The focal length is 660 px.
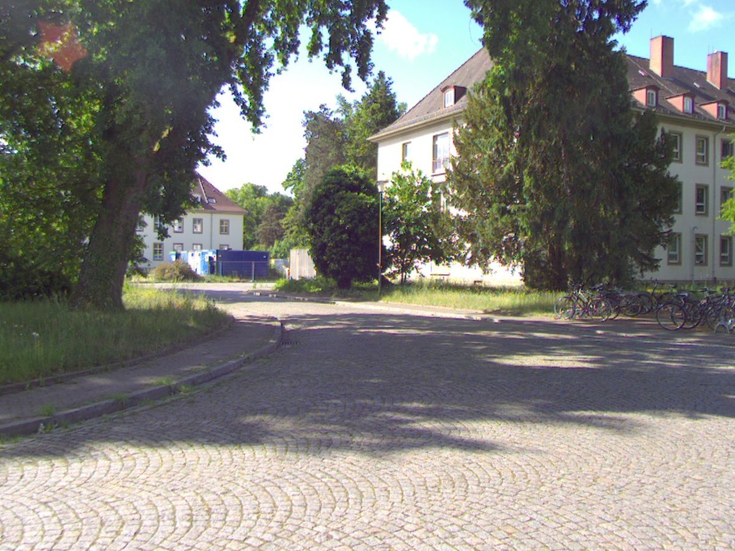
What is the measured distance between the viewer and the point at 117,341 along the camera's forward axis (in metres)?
10.8

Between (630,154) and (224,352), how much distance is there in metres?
25.2

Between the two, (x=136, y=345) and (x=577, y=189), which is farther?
(x=577, y=189)

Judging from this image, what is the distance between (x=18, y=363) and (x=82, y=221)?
12382 mm

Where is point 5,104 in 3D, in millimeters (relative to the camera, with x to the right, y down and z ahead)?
(-8884, -4044, 15382)

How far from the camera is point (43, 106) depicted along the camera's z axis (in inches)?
695

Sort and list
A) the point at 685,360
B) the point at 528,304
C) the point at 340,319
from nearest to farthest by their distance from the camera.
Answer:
the point at 685,360 < the point at 340,319 < the point at 528,304

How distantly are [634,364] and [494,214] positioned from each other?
17.5 metres

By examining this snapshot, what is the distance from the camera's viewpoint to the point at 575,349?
1208 centimetres

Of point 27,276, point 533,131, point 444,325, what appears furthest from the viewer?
point 533,131

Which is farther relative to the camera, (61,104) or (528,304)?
(528,304)

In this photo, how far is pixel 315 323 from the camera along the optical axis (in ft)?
56.3

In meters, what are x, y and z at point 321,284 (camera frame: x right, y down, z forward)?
(-2.57, 0.50, 36.09)

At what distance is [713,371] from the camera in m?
9.94

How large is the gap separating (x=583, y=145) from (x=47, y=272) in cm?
2104

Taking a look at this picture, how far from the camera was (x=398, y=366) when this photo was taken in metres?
10.0

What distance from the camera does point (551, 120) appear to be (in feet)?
87.8

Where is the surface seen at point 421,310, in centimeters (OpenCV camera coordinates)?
(173, 111, 2174)

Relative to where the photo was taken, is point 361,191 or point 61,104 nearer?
point 61,104

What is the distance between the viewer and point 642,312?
21766 mm

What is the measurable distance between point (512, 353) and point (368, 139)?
48.3m

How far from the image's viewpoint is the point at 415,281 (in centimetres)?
3348

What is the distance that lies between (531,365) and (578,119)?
21.0 m
